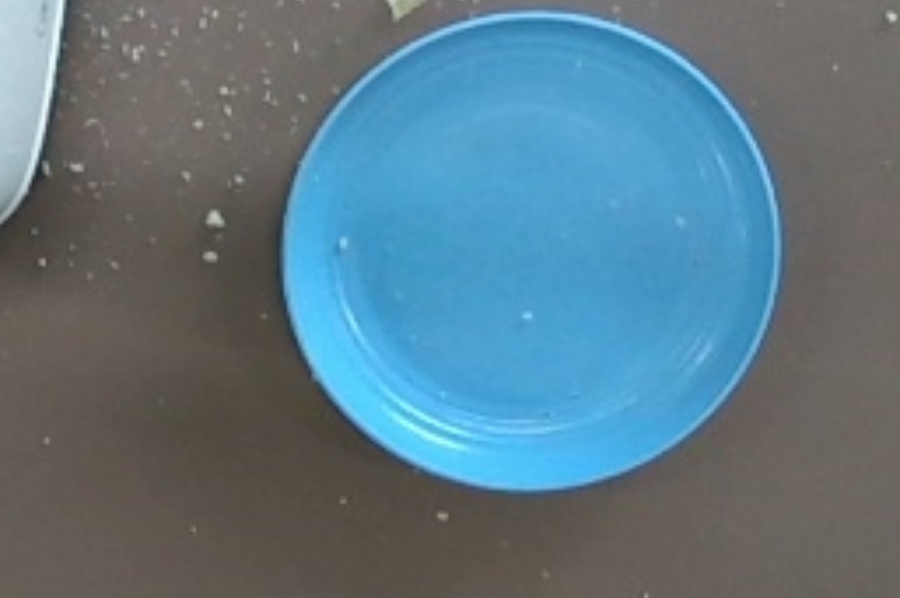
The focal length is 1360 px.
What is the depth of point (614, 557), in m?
0.59
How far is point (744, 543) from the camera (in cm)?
58.8
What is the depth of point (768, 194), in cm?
53.2
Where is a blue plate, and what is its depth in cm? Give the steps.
Pixel: (537, 218)
Edges: (285, 250), (779, 250)
Span in pixels = 779 - 285 = 494 px
Actual span: about 19.7 cm
Depth = focal length * actual span / span in pixels = 1360 * 19.7 / 494 = 54.2 cm
